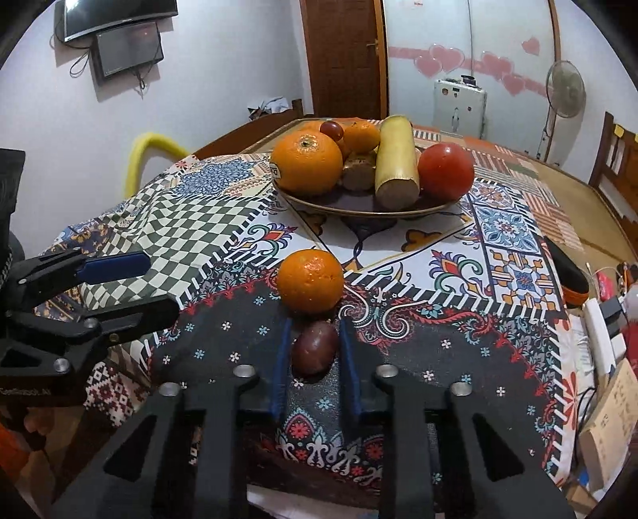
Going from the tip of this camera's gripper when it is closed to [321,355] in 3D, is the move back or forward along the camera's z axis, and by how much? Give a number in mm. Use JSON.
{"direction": "back", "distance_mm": 19}

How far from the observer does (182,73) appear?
1.01 m

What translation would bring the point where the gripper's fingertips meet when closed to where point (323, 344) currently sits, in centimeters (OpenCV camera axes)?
(0.5, 0.1, -1.7)

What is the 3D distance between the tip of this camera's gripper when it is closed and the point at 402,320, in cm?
5.1

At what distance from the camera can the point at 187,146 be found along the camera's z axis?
4.188 ft

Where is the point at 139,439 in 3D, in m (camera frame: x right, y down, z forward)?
(-0.049, 0.050, 0.043)

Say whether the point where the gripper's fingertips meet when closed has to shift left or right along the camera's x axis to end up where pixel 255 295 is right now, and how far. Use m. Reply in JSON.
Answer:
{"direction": "left", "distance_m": 0.037}

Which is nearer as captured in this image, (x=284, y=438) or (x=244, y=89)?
(x=284, y=438)

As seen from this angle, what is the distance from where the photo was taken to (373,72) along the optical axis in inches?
75.44

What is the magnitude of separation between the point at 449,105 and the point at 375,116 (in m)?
1.23

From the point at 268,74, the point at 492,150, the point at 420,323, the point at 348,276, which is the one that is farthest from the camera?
the point at 268,74

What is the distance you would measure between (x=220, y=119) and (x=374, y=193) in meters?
1.72

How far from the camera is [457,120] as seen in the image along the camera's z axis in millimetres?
1231

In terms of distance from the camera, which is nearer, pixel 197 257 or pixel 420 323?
pixel 420 323

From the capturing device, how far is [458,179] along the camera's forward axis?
15.5 centimetres

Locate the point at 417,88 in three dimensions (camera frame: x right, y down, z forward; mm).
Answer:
(845, -1410, 1465)

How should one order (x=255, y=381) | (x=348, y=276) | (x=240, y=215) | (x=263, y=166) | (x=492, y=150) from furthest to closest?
(x=492, y=150) > (x=263, y=166) > (x=240, y=215) > (x=348, y=276) > (x=255, y=381)

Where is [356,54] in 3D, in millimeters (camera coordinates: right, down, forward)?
(462, -2171, 1830)

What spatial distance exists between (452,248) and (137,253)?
23.6cm

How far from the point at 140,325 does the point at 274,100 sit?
2.11 metres

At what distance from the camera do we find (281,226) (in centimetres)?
21.0

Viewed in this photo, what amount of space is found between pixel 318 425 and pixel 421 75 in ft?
7.20

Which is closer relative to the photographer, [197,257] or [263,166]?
[197,257]

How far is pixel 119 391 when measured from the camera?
11.2 cm

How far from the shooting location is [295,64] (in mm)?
2038

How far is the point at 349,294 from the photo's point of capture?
0.15 m

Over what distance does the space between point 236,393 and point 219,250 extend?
0.15 metres
